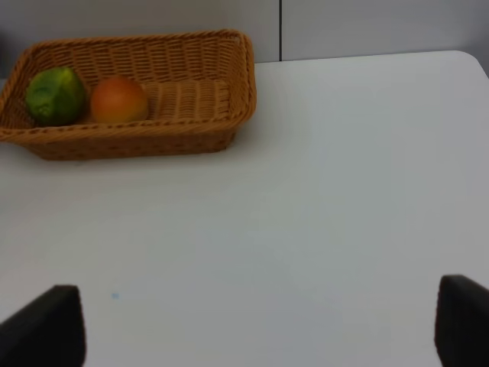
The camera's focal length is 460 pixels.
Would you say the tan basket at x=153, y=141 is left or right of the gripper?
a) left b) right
a
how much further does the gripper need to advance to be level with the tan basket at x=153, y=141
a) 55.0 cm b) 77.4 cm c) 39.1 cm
c
